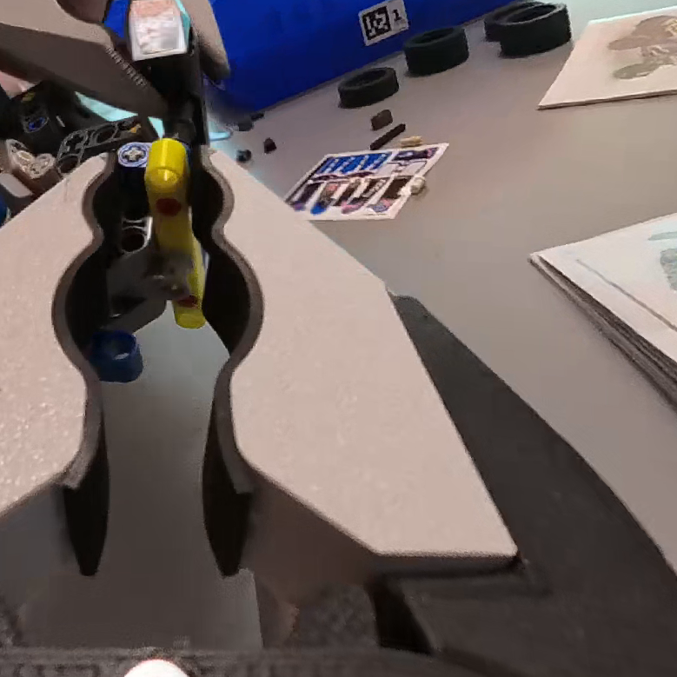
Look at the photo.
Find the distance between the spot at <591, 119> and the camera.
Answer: Close to 38.8 cm.
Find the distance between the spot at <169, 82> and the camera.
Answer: Close to 14.6 cm.
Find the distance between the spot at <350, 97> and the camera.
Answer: Close to 50.7 cm.
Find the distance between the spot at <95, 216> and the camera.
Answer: Close to 10.5 cm.
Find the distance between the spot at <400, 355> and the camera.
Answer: Close to 9.1 cm.
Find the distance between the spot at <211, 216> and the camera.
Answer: Close to 11.4 cm.
